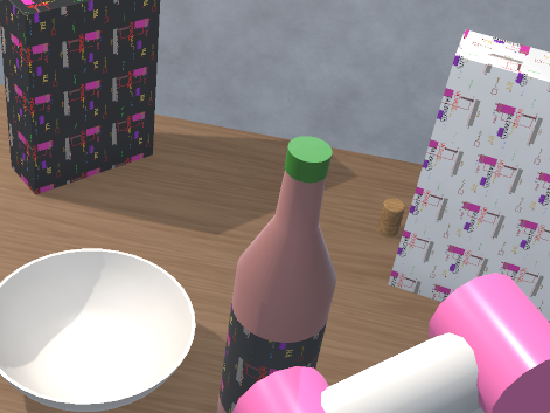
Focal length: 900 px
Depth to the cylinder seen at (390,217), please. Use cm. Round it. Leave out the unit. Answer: 100
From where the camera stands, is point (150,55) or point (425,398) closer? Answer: point (425,398)
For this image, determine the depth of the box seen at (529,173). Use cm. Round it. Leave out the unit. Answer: 82
